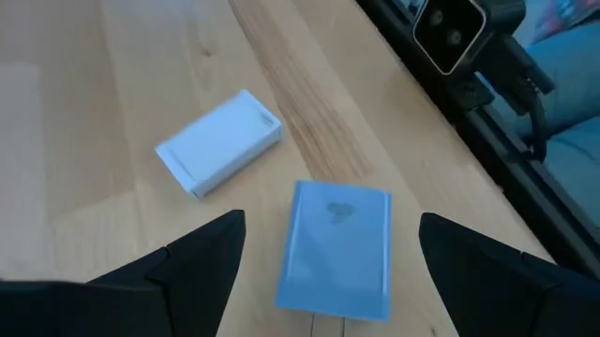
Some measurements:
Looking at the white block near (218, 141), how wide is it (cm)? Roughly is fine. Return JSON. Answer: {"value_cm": 4}
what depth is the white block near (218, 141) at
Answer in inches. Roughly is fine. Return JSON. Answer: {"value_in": 6}
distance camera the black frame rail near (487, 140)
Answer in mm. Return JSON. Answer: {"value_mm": 178}
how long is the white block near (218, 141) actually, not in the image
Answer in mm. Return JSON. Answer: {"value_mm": 62}
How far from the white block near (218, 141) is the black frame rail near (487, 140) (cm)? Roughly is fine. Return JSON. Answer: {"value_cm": 16}
